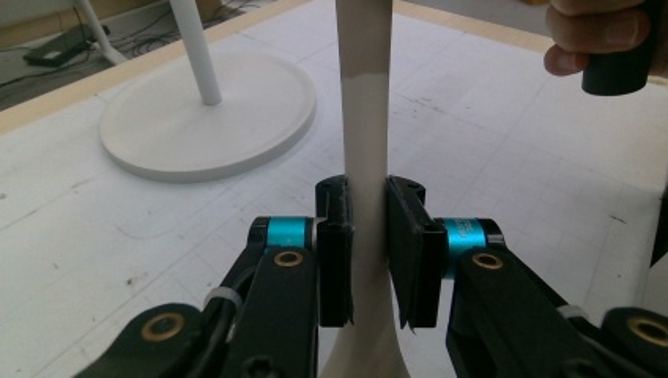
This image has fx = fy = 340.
Q1. What's the distance from my viewpoint to the spot at (x=244, y=161) in cm? Digits only.
A1. 28.5

Q2. Work out how far the spot at (x=142, y=235) is from the camera's viewpoint. Report lengths in cm. Digits only.
A2. 24.7

Q3. Camera distance of the spot at (x=112, y=139) in cm? Digits only.
A3. 30.6

Q4. How far back from the spot at (x=378, y=295) is the spot at (x=423, y=106) along the optical axis in cm? Digits only.
A4. 25.3

Q5. How far off is the spot at (x=126, y=361) from whoever took this picture in cm? Digits only.
A5. 4.8

Q6. Calculate the distance from the spot at (x=244, y=161) to the spot at (x=126, y=361). Report lengths in cm. Digits only.
A6. 24.6

Q7. How far off is the spot at (x=115, y=25) from whoever took this picture in cm? Digits only.
A7. 212.3

Q8. I'd like to know the distance between the spot at (x=142, y=235) and the spot at (x=112, y=139). Report lengths in cm. Digits only.
A8. 11.6

